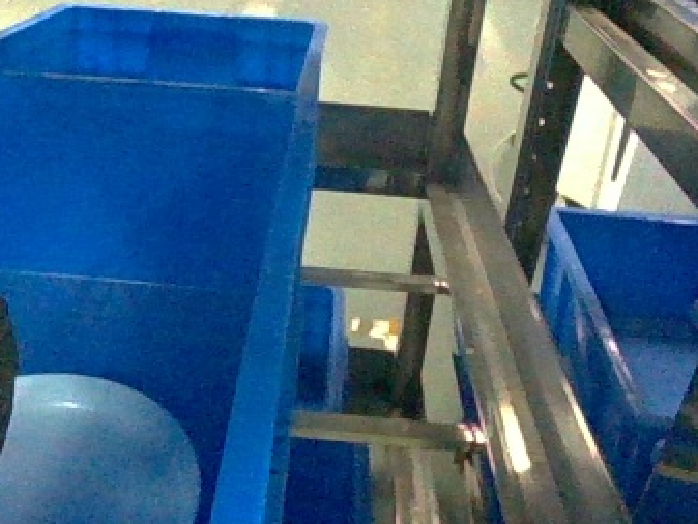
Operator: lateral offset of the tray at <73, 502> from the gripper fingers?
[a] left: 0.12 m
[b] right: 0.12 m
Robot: a
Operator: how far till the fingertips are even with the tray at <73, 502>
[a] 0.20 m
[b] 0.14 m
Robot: a
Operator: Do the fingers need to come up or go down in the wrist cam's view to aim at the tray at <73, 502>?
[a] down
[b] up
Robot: a
